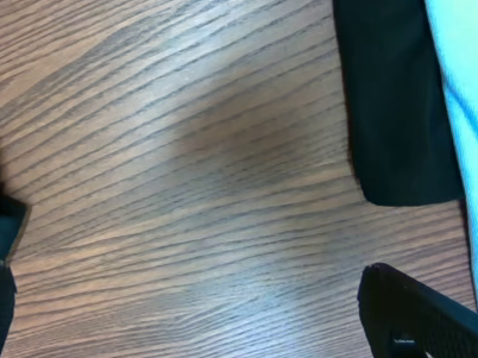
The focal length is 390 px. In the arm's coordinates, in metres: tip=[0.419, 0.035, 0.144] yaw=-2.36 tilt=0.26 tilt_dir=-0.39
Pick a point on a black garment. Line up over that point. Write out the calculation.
Black garment: at (401, 142)
Where the gripper would land: (211, 153)
Error right in the picture ≈ 0.107 m
Error up in the picture ≈ 0.013 m
Picture right, in the arm's axes = (cos(yaw), sin(yaw)) = (cos(-2.36), sin(-2.36)) = (-0.710, -0.704)
Picture up, in the arm's axes = (-sin(yaw), cos(yaw)) = (0.704, -0.710)
Move = error right × picture right + error up × picture up = 0.107 × (-0.710, -0.704) + 0.013 × (0.704, -0.710) = (-0.067, -0.085) m
Goal = tip + move = (0.419, 0.035) + (-0.067, -0.085) = (0.352, -0.050) m
Length of the move = √((-0.067)² + (-0.085)²) = 0.108 m
Lined up already (within 0.02 m)? 0.108 ≥ 0.02, so no
